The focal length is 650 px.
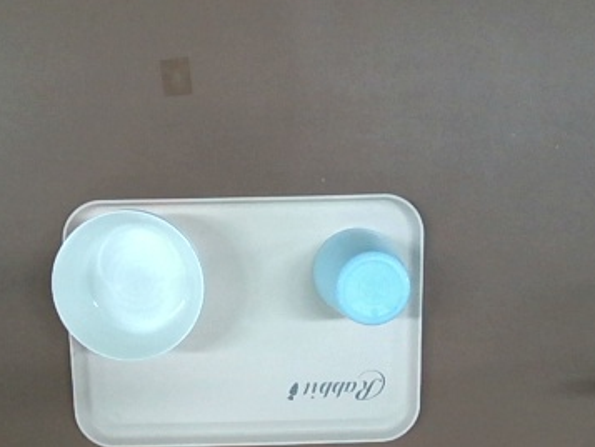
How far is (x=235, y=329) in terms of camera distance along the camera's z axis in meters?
0.563

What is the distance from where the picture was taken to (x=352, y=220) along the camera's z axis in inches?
22.19

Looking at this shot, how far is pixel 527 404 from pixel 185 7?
45.9 cm

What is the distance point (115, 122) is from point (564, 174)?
386 millimetres

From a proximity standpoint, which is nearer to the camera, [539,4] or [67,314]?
[67,314]

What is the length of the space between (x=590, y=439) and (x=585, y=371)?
2.60 inches

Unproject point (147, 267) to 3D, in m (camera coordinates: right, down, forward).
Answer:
(-0.127, 0.037, 0.537)

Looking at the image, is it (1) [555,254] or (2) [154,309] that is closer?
(2) [154,309]

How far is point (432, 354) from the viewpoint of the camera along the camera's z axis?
1.903ft

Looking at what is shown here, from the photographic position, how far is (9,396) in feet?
1.816

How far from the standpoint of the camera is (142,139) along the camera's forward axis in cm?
54.6

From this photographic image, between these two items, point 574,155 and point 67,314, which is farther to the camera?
point 574,155

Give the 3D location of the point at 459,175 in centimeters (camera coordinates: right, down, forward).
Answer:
(13.8, -4.0, 56.9)

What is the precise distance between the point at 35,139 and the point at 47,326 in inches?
6.38

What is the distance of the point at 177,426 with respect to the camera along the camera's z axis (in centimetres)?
56.5

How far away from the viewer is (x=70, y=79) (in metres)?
0.537

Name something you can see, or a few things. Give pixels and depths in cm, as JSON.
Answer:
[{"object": "tray", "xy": [230, 392], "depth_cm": 56.7}, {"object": "blue cup", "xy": [374, 287], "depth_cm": 45.9}]

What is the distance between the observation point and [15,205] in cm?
54.1
